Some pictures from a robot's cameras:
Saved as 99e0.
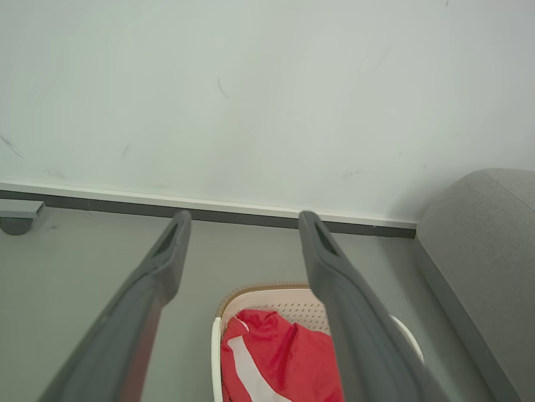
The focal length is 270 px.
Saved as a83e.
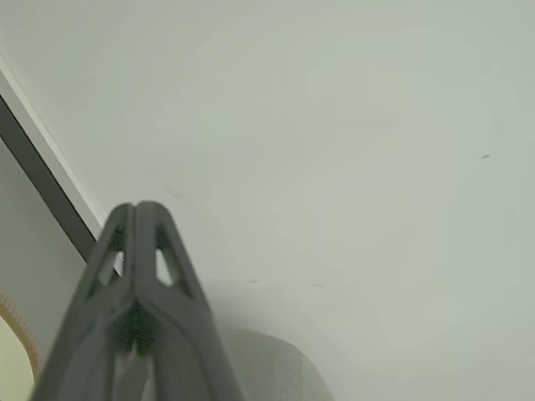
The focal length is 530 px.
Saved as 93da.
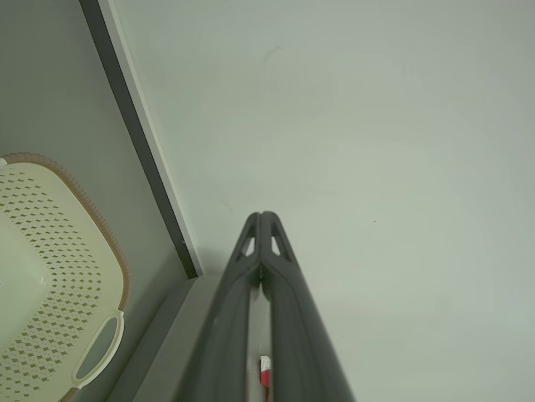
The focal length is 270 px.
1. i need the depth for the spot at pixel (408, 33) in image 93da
around 43.7 cm
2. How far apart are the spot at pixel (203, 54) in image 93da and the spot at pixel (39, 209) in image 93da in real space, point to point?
around 38.8 cm
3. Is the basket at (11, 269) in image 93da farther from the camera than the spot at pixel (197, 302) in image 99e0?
no
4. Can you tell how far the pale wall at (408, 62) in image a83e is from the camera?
around 62.6 cm
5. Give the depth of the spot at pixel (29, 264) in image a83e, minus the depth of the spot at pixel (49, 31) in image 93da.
22.3 cm
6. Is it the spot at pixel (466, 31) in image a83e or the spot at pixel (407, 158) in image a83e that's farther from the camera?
the spot at pixel (407, 158) in image a83e
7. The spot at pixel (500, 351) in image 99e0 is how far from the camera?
around 49.7 cm
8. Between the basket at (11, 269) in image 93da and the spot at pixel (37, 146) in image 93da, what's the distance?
around 20.9 cm
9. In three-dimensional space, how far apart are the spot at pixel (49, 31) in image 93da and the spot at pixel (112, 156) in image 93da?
around 25.6 cm
